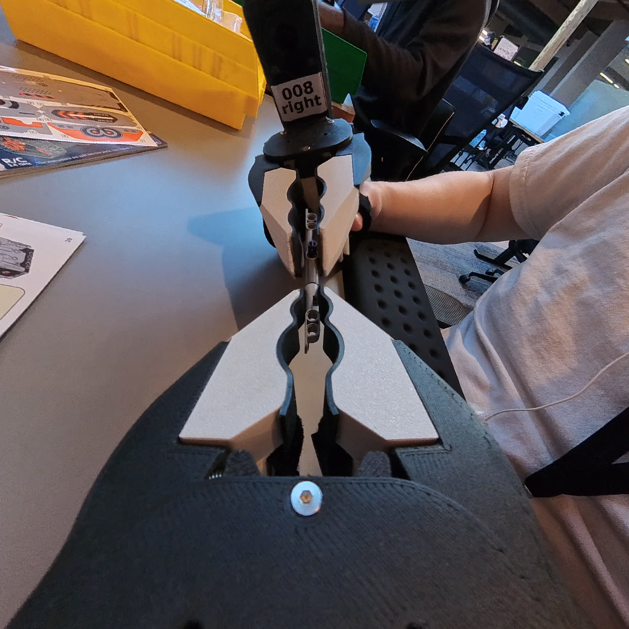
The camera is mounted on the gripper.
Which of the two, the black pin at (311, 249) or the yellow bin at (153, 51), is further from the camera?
the yellow bin
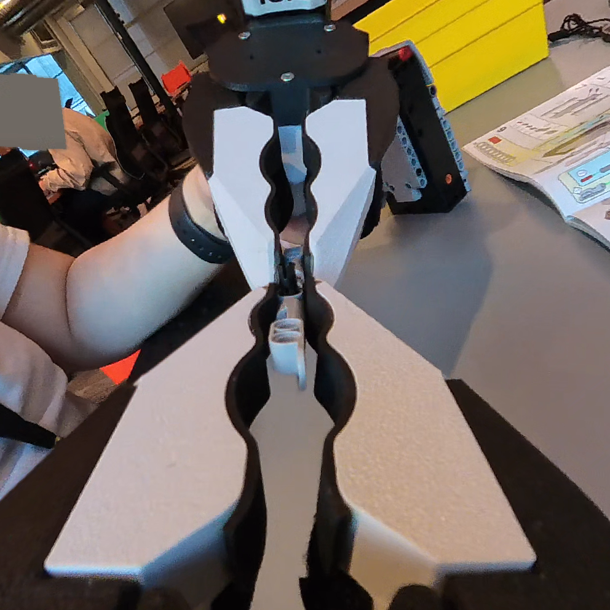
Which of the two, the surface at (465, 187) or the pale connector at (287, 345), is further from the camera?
the surface at (465, 187)
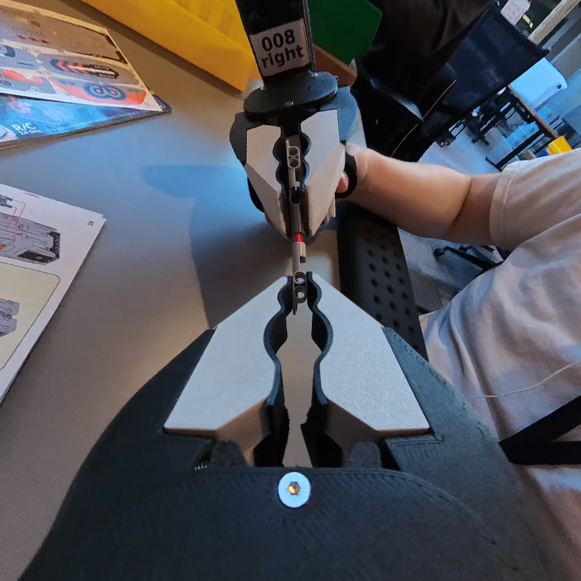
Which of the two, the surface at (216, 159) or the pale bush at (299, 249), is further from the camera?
the surface at (216, 159)
